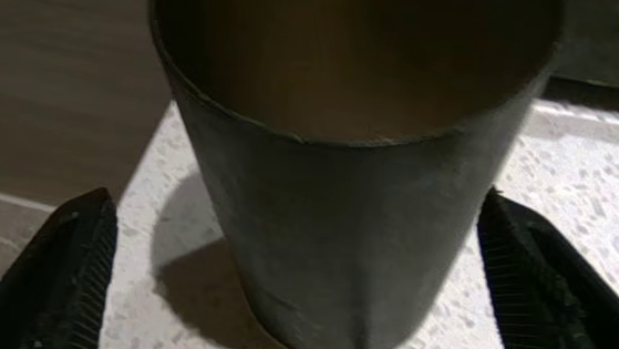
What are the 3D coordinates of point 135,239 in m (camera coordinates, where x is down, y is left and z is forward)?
(0.022, 0.060, 0.238)

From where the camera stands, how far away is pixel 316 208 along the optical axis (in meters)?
0.132

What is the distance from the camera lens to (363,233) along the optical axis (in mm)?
138

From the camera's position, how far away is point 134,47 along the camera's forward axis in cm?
38.5

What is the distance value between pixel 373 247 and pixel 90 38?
291mm

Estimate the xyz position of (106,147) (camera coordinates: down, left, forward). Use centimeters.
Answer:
(-1.8, 14.1, 48.6)

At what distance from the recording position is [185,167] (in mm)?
256

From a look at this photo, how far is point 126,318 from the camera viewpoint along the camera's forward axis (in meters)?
0.220

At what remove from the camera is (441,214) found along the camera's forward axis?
5.53 inches

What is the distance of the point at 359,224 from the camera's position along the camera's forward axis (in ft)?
0.446

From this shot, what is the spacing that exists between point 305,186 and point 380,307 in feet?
0.193

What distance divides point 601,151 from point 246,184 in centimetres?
16.5

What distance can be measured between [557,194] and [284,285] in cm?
11.9

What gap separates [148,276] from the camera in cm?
22.9

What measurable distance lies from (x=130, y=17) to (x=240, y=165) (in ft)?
0.859

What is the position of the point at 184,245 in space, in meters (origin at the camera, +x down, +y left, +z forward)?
(0.024, 0.043, 0.236)

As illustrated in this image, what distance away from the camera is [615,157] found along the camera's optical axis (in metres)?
0.255
